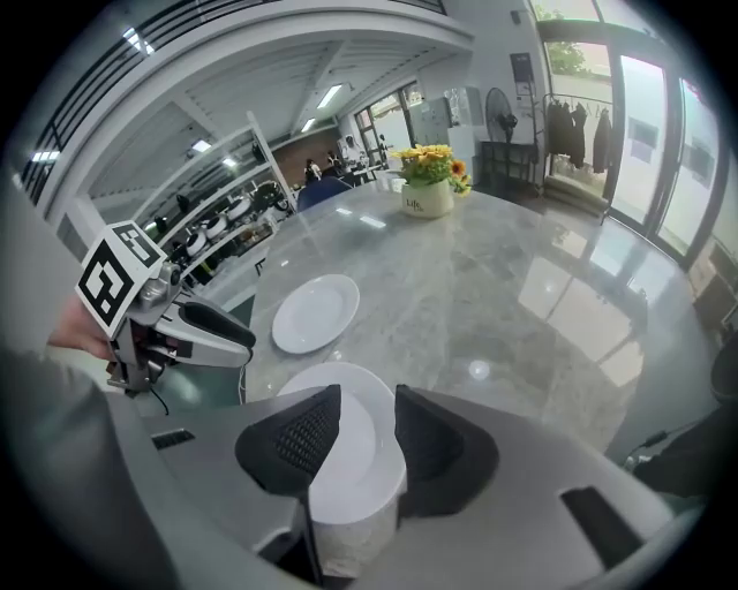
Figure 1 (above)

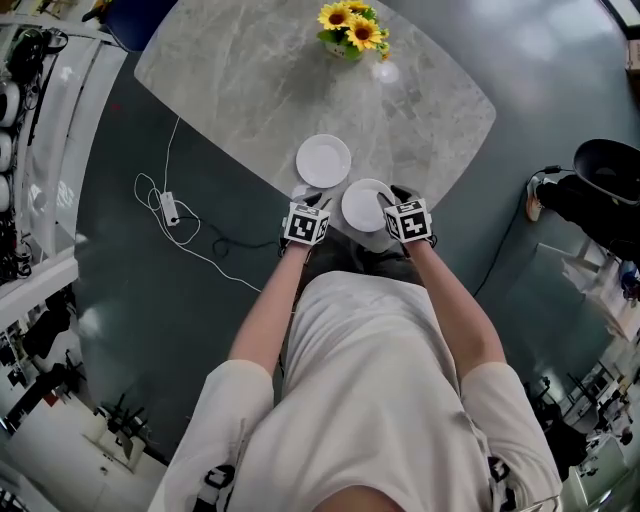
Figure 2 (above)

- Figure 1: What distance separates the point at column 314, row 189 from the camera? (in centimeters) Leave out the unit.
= 100.6
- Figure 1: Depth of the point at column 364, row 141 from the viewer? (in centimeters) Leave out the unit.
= 362.9
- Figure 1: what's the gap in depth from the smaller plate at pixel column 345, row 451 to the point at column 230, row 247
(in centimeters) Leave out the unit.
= 173.0
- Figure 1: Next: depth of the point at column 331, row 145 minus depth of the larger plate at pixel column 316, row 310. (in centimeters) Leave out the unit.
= 343.0
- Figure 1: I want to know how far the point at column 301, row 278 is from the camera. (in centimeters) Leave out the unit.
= 35.5
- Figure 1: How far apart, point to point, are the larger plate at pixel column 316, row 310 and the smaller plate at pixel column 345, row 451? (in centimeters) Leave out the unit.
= 19.9
